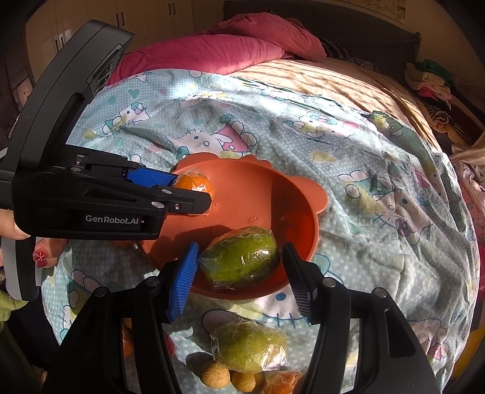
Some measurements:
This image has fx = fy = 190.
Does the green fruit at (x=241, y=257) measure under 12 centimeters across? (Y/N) Y
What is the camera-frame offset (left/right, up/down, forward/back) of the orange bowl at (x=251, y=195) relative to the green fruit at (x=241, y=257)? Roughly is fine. 1 centimeter right, 4 centimeters up, 8 centimeters forward
